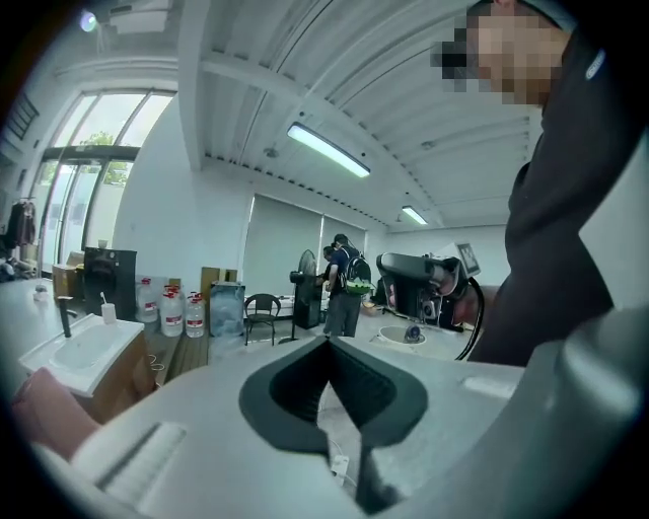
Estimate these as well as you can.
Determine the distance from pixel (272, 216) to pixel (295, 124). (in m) 1.82 meters
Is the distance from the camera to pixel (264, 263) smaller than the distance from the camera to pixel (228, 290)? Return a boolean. False
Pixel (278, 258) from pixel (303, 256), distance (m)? 1.05 meters
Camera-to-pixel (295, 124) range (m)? 1.17 meters
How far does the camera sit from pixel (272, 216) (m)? 2.76 meters
